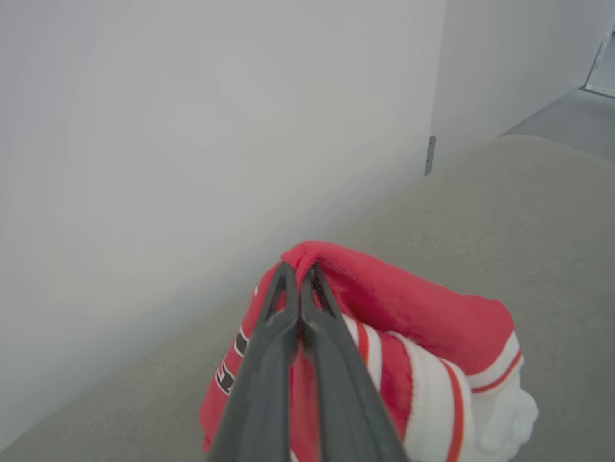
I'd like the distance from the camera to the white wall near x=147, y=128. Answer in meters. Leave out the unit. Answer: 0.360
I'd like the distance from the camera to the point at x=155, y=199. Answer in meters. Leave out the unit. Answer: 0.409
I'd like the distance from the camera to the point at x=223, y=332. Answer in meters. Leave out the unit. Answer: 0.434
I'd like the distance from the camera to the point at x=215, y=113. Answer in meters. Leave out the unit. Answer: 0.394
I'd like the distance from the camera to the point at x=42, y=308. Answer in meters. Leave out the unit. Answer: 0.400
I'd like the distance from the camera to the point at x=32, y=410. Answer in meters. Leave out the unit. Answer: 0.469
